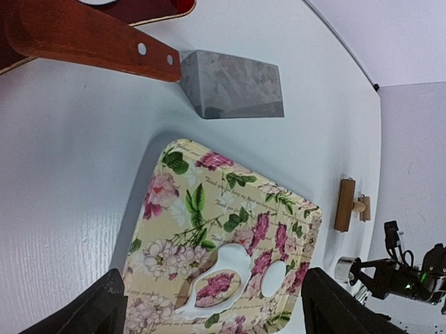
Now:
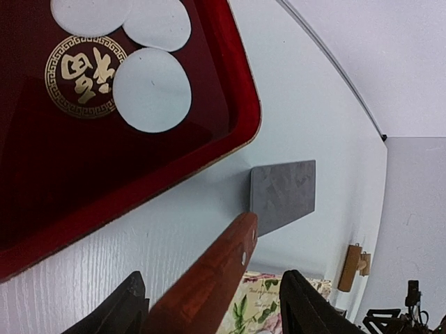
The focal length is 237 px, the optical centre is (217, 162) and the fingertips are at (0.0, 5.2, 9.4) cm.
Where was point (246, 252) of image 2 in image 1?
[147, 48]
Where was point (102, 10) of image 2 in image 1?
out of view
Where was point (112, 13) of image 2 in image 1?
out of view
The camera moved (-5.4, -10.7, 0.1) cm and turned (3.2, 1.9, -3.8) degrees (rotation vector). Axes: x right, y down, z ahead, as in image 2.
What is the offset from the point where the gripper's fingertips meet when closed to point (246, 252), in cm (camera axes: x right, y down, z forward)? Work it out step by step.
Same point in image 1: (147, 48)
Lens distortion: too large to triangulate
Estimated depth ≈ 12.0 cm
Right of the camera ≈ 1.6 cm
Down from the camera ≈ 4.8 cm
Offset = (right, down, depth) - fingertips = (1.6, 4.8, 12.0) - (0.0, 5.2, 9.4) = (1.6, -0.4, 2.6) cm
Would the fingertips close on that exact spot? no
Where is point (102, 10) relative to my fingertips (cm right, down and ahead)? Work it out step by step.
Same point in image 1: out of view, so can't triangulate
Estimated depth ≈ 11.8 cm
Right of the camera ≈ -7.4 cm
Down from the camera ≈ -9.8 cm
Offset = (right, down, depth) - fingertips = (-7.4, -9.8, 11.8) - (0.0, 5.2, 9.4) = (-7.4, -15.0, 2.4) cm
Would the fingertips close on that exact spot? no
